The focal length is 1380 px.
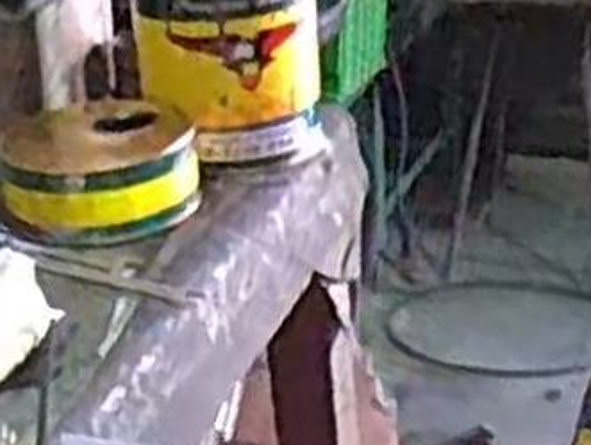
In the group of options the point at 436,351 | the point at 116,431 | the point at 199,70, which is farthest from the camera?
the point at 436,351

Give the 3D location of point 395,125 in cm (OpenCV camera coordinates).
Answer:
(15.0, -14.5, 208.8)

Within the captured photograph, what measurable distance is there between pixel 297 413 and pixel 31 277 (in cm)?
41.0

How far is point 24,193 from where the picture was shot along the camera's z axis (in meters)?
1.109

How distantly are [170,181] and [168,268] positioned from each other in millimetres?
85

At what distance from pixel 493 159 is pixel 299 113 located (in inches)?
46.40

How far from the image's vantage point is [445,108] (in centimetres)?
237.0

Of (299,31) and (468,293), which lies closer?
(299,31)

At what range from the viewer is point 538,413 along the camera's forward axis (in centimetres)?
185.5

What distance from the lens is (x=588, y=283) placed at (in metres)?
2.182

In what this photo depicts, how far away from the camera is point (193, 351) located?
1.011 m

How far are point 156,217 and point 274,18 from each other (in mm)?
206

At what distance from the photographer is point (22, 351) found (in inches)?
36.29

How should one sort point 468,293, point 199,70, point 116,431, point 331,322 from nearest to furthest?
point 116,431, point 199,70, point 331,322, point 468,293

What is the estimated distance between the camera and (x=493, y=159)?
2.350m

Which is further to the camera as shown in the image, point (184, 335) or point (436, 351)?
point (436, 351)

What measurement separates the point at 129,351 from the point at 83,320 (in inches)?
1.66

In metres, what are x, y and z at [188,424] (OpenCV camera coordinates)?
(-0.079, 0.149, 1.012)

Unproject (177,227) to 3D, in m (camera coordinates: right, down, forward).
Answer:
(-0.095, 0.004, 1.110)

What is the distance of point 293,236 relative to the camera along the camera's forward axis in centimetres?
120.0

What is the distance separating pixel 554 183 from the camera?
2388mm

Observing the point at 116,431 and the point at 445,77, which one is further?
the point at 445,77

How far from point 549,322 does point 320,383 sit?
796mm
